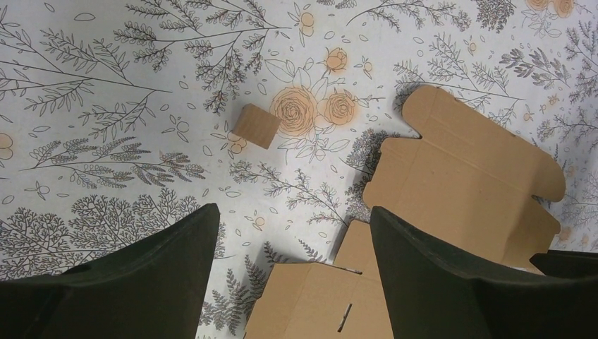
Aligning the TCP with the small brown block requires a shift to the left.
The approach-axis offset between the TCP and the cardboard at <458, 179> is 11 centimetres.
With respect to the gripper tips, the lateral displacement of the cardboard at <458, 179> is 16 centimetres right.
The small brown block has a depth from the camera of 21 centimetres.
